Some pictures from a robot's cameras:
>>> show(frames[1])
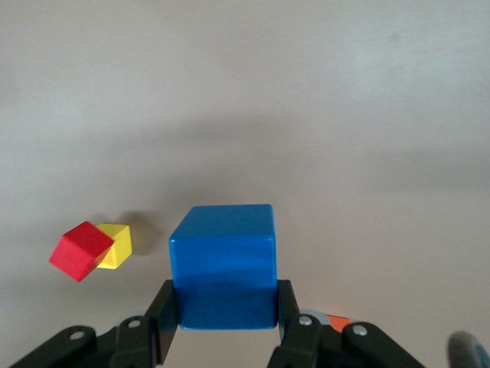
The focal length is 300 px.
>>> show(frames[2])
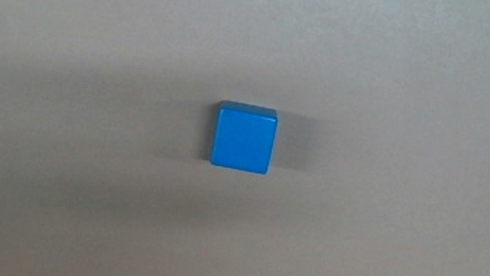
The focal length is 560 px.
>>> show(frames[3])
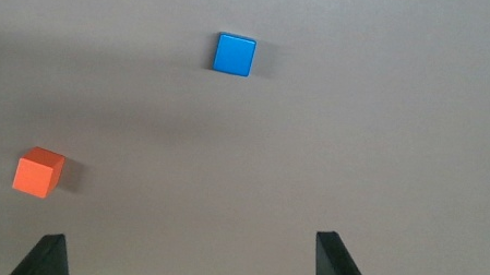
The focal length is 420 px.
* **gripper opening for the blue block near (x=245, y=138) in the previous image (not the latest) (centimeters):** 5.1
